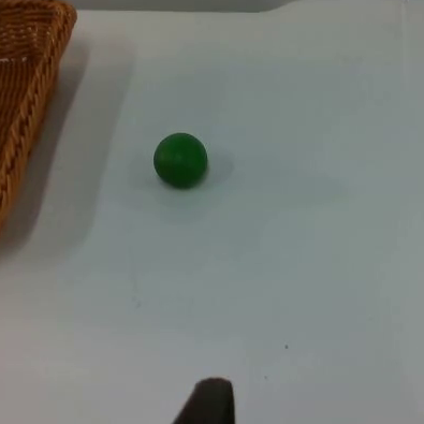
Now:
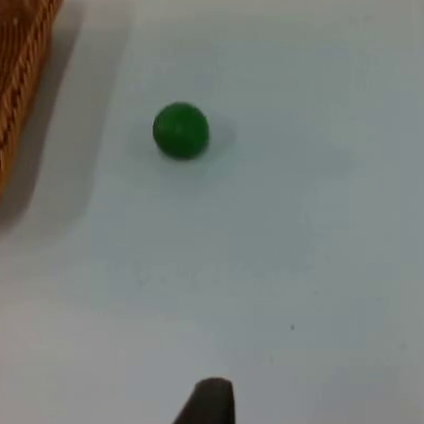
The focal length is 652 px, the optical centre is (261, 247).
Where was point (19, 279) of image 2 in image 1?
[21, 301]
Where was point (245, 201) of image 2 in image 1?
[243, 227]
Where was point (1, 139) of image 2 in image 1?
[8, 165]
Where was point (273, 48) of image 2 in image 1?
[271, 85]
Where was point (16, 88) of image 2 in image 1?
[24, 118]
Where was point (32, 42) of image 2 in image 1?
[40, 76]
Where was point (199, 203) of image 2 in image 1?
[198, 229]
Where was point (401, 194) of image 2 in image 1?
[395, 221]
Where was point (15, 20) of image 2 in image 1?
[24, 58]
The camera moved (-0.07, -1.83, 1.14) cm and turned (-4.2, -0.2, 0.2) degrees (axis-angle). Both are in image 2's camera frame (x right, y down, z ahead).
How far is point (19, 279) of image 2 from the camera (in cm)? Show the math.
Match in image 1: (21, 301)
Lens distortion: small
With the camera's turn undone = (21, 301) rotated by (4.2, 0.2, -0.2) degrees = (25, 254)
Parallax in y = 254 - 279 = -25 px
Pixels from centre = 254 - 247 = 7 px
Depth = (focal length * move down - pixels from centre * move ahead) / parallax = (652 * (-1.83) - 7 * 1.14) / (-25) = (-1193.16 - 7.98) / (-25) = -1201.14 / (-25) = 48.0 cm
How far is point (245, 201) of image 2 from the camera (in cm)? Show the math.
Match in image 1: (243, 227)
Lens distortion: small
With the camera's turn undone = (243, 227) rotated by (4.2, 0.2, -0.2) degrees = (245, 179)
Parallax in y = 179 - 201 = -22 px
Pixels from centre = 179 - 247 = -68 px
Depth = (focal length * move down - pixels from centre * move ahead) / parallax = (652 * (-1.83) - (-68) * 1.14) / (-22) = (-1193.16 - (-77.52)) / (-22) = -1115.64 / (-22) = 50.7 cm
